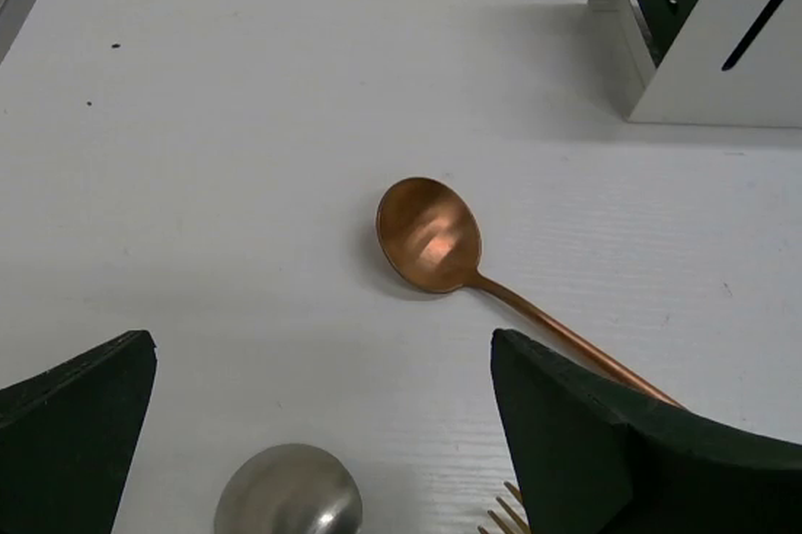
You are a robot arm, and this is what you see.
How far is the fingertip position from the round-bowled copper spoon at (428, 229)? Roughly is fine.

About 10 cm

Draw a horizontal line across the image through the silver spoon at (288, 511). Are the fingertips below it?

No

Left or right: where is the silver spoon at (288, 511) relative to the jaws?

Left

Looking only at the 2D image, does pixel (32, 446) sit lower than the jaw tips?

Yes

